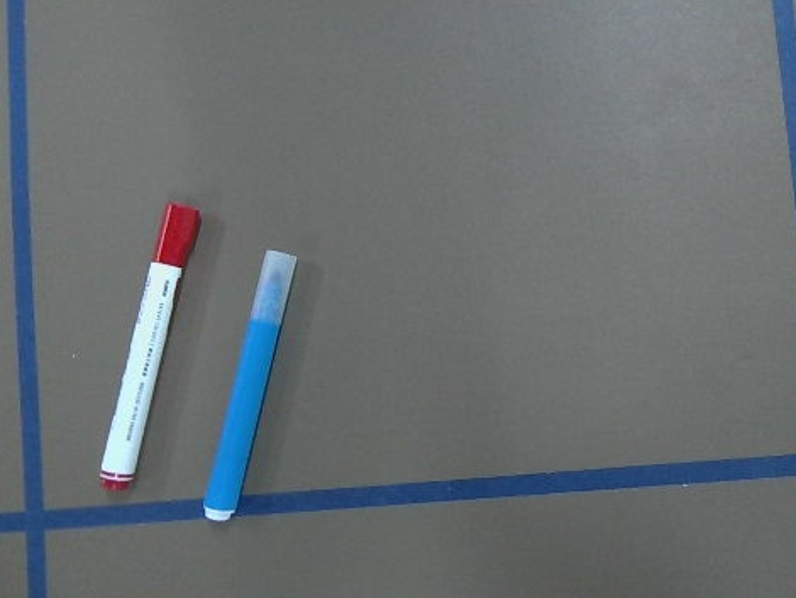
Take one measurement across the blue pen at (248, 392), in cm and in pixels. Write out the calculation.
Physical size ≈ 13.3 cm
Opposite edges: (216, 521), (283, 253)
Apparent size = sqrt((283 - 216)^2 + (521 - 253)^2) = 276 px
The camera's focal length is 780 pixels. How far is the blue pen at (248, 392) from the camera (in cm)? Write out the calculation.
Distance = focal length * physical size / apparent size = 780 * 13.3 / 276 = 37.6 cm
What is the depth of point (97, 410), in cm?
39.9
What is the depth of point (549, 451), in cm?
37.4
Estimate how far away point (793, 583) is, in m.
0.36
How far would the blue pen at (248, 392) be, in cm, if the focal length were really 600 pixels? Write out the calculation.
Distance = focal length * physical size / apparent size = 600 * 13.3 / 276 = 28.9 cm
